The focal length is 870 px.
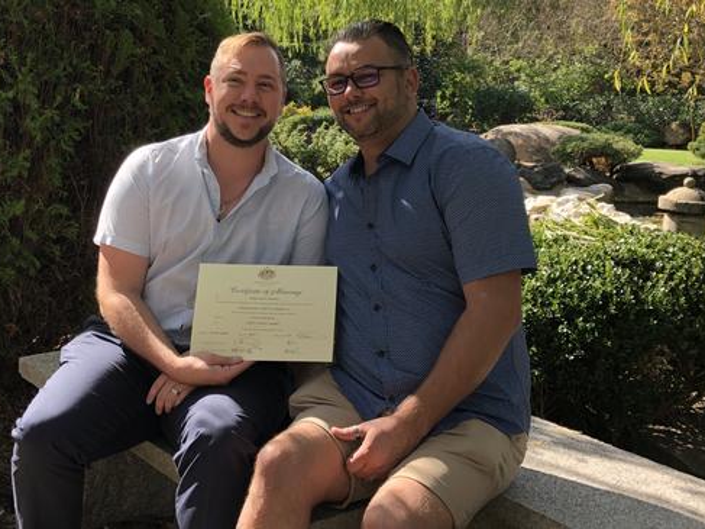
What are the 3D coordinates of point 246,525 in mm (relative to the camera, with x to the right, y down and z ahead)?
(-253, 625, 2085)

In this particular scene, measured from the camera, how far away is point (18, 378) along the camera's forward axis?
4.04 m

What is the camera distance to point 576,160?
16.1m

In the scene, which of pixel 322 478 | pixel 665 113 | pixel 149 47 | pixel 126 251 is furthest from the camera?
pixel 665 113

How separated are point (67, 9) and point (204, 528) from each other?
2.34 meters

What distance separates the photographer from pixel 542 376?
3.88 meters

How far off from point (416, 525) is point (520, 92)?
893 inches

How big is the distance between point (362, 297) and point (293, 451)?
581mm

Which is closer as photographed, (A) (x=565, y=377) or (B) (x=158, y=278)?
(B) (x=158, y=278)

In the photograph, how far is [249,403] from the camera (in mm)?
2490

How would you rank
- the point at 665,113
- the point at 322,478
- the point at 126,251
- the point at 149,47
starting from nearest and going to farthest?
the point at 322,478 → the point at 126,251 → the point at 149,47 → the point at 665,113

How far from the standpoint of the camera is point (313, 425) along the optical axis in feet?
7.71

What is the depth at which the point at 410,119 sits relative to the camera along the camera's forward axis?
272cm

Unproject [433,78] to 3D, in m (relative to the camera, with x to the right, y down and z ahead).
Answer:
(2.21, -5.07, 24.07)

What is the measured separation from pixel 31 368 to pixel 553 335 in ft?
7.14

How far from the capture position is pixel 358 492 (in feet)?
7.56

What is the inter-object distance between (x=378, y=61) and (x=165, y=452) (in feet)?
4.37

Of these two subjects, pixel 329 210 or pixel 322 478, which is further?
pixel 329 210

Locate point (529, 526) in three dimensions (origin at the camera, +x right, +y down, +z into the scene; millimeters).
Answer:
(469, 697, 2351)

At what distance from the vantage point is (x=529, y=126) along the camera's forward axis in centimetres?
1771

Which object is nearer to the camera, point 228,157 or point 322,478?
point 322,478

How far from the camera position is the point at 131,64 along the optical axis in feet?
12.5

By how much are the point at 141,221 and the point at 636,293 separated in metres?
2.27
